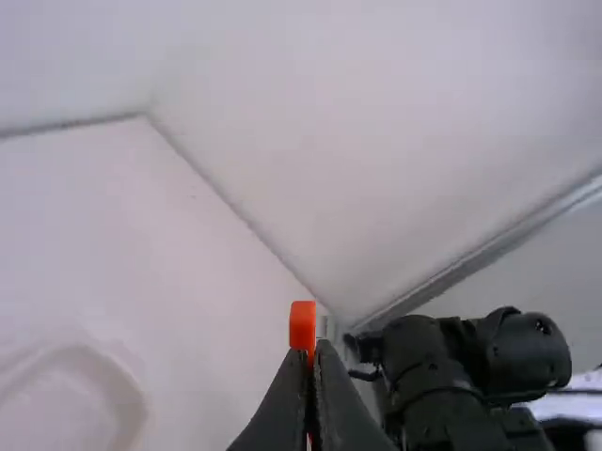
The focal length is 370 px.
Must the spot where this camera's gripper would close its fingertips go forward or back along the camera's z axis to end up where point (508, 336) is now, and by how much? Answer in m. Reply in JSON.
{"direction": "forward", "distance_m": 0.165}

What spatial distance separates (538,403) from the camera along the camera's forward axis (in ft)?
1.045

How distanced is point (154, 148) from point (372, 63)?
1.705 feet

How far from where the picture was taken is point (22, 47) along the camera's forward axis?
0.455 metres

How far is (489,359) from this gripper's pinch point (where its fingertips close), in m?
0.207

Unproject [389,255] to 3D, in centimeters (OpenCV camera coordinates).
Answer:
(20.5, 6.6, 93.6)

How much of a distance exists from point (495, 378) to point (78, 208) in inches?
23.28

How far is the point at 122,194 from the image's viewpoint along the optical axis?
65.6 centimetres

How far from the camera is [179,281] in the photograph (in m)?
0.638

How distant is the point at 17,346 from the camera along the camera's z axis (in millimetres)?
386

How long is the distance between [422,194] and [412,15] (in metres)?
0.380

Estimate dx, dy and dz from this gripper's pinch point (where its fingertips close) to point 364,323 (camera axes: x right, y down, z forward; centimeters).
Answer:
(14.5, 21.5, 87.2)

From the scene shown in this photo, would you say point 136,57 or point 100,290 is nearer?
point 100,290

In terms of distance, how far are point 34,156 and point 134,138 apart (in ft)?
0.846

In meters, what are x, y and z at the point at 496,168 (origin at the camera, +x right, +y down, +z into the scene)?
(0.420, -0.136, 0.819)

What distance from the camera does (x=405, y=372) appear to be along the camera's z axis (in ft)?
0.821

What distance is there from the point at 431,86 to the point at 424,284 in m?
0.465

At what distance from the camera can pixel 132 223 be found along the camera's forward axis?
24.93 inches

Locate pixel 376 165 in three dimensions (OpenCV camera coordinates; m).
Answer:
(0.158, -0.148, 0.861)

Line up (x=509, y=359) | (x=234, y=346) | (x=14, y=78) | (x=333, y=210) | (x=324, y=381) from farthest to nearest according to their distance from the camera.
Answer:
1. (x=333, y=210)
2. (x=234, y=346)
3. (x=14, y=78)
4. (x=509, y=359)
5. (x=324, y=381)

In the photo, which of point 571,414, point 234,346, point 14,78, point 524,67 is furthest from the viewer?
point 524,67

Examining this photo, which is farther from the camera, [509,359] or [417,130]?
[417,130]

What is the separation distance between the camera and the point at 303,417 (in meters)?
0.060

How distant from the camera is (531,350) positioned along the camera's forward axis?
0.254 meters

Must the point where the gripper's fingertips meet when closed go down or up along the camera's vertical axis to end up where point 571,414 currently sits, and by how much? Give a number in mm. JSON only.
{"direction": "down", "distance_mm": 127}

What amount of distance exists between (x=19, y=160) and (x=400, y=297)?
83.3cm

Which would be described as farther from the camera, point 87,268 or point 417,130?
point 417,130
